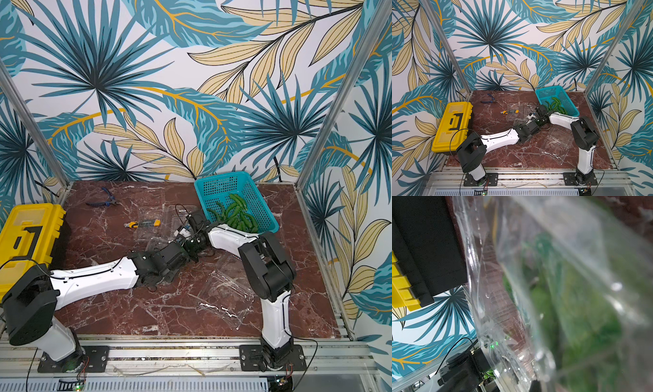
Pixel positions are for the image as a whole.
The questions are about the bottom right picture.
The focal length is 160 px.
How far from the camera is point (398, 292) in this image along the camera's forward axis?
0.398 metres

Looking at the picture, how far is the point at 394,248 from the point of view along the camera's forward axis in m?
0.368

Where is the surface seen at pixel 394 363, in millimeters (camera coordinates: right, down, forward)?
(-479, 245, 668)

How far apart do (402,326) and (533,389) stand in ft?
2.285

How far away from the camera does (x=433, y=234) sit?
1.318 ft

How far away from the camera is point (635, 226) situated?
0.075 meters

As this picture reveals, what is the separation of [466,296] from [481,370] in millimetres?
328

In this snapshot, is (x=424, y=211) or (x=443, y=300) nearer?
(x=424, y=211)

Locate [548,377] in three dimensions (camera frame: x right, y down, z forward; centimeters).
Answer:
(2.1, 6.1, 12.3)

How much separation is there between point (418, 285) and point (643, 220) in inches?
17.79

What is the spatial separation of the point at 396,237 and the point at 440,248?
81 mm

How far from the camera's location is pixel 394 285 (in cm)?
39.1

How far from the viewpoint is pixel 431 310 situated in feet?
2.155

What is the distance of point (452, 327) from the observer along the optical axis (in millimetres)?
733

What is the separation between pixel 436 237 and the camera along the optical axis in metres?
0.406
